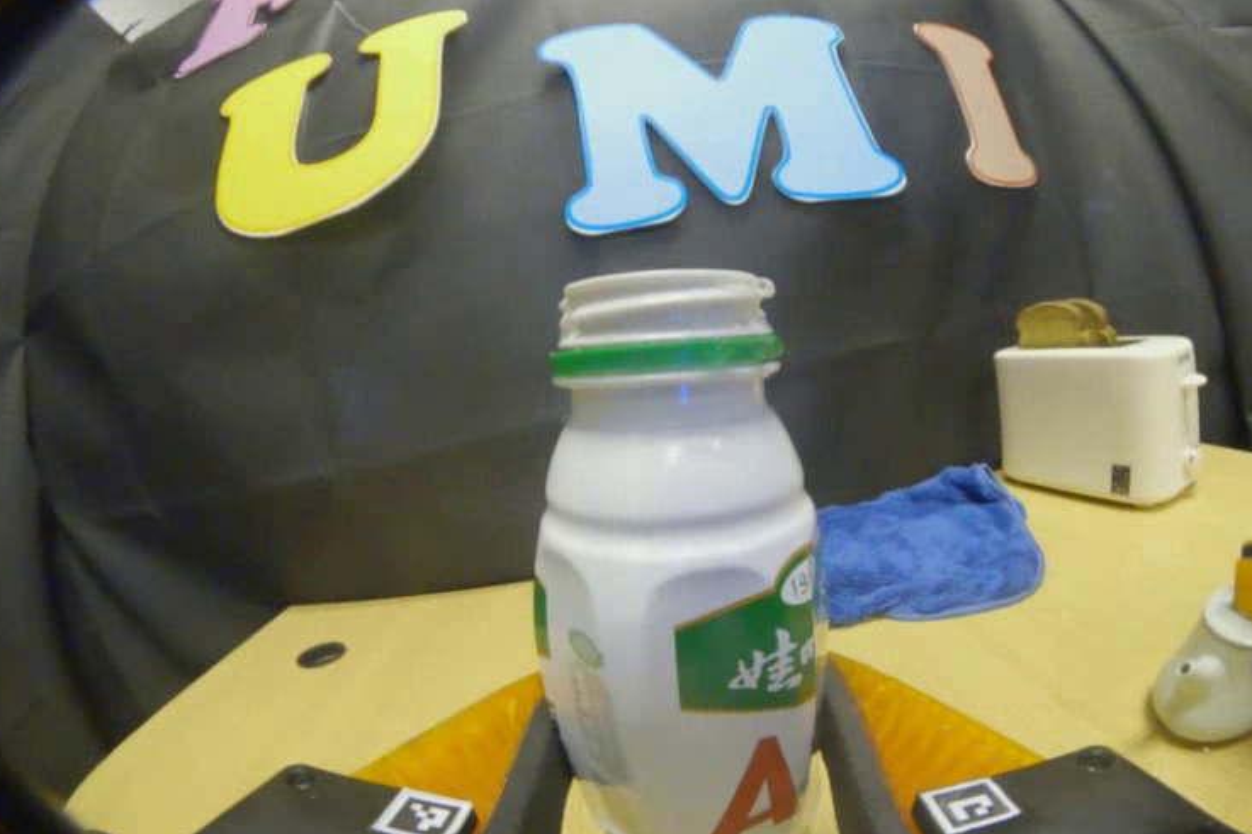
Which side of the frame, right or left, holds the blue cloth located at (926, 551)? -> right
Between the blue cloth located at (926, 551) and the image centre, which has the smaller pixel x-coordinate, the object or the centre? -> the centre
